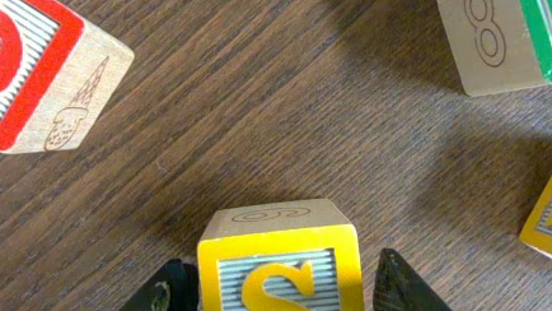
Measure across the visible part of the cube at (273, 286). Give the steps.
Real span ≈ 3.0 cm
Endpoints: (201, 294), (360, 278)
Apparent span = √((360 − 201)² + (294 − 278)²) = 160 px
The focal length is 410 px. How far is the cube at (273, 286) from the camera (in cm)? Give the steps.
Depth = focal length × real span ÷ apparent span = 410 × 3.0 ÷ 160 = 7.7 cm
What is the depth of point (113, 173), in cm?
10.8
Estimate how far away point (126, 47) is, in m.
0.104
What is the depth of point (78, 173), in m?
0.108
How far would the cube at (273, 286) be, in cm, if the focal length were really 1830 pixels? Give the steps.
Depth = focal length × real span ÷ apparent span = 1830 × 3.0 ÷ 160 = 34.3 cm
